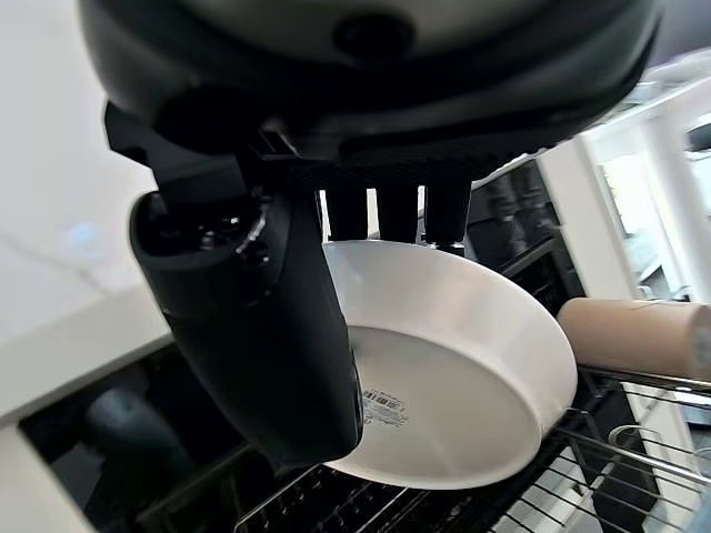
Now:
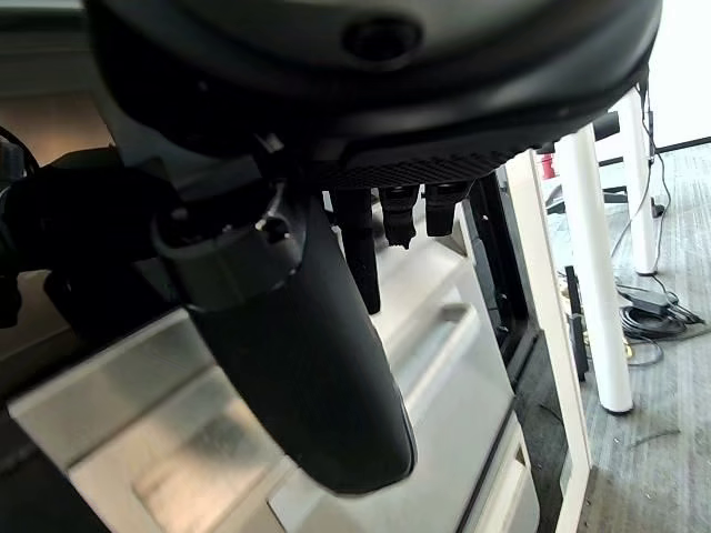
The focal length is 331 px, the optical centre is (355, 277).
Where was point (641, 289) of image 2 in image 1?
out of view
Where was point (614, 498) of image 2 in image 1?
out of view
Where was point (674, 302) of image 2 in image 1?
out of view
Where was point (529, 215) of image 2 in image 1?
[595, 279]
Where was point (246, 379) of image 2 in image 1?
on the gripper
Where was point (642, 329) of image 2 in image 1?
out of view
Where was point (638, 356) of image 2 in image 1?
out of view
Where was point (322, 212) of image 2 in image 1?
on the gripper
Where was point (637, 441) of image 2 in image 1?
out of view
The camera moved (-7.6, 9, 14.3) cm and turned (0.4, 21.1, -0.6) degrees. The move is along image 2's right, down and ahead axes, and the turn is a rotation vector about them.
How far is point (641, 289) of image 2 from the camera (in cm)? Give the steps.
Same point in image 1: out of view, so can't triangulate
Estimated depth: about 108.6 cm
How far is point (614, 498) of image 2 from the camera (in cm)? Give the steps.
Same point in image 1: out of view, so can't triangulate
Estimated depth: about 60.9 cm
